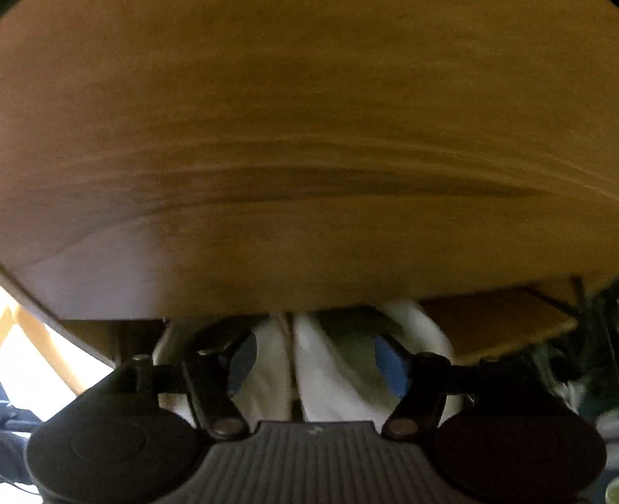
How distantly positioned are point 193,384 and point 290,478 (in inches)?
1.66

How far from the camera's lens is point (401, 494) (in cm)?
3.4

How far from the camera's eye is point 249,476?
0.038 m

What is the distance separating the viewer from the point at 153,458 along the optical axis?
3.9cm

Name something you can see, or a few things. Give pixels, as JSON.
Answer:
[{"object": "wooden panel", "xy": [312, 131]}]

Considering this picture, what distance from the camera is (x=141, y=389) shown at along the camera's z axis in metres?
0.062

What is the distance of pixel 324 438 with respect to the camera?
0.162 ft

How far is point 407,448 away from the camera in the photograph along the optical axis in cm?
4.5

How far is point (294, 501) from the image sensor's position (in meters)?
0.034

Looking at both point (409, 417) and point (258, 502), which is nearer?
point (258, 502)

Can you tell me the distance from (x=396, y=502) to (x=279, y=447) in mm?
24

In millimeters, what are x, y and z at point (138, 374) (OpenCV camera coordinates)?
(-50, 35, 71)

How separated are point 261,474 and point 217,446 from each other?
0.011 meters

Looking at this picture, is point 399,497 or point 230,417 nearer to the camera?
point 399,497

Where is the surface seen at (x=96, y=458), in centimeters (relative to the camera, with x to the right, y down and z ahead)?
(-4.0, 3.7, 3.4)

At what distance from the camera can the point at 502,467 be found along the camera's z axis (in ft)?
0.114

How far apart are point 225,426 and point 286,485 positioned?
2.0 cm
